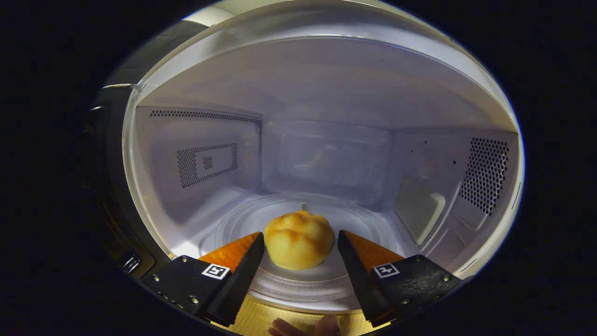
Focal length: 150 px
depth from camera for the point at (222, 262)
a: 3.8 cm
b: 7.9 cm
b: 7.9 cm
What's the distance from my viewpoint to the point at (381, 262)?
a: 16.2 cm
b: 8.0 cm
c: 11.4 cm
b: 8.0 cm
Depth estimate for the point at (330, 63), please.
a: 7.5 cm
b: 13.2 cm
a: 7.5 cm
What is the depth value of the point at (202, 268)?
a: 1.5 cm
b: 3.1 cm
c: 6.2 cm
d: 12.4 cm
c: 6.2 cm
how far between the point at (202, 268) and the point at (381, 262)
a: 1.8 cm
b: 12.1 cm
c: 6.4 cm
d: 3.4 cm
b: 12.1 cm
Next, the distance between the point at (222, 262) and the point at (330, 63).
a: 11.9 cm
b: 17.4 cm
b: 17.4 cm
